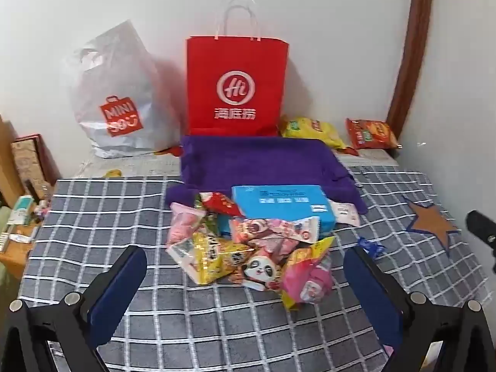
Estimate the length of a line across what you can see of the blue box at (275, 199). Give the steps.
Real size ≈ 16.7 cm
Edges: (232, 189), (333, 214)
Size in the image = √((333 − 232)² + (214 − 189)²) = 104 px
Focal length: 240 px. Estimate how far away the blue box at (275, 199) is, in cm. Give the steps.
Depth = focal length × real size / size in the image = 240 × 16.7 / 104 = 38.5 cm
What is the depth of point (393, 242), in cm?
37.1
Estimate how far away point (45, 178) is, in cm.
64.1
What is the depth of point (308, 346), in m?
0.236
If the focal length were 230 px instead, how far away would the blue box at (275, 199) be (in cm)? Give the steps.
Depth = focal length × real size / size in the image = 230 × 16.7 / 104 = 36.9 cm
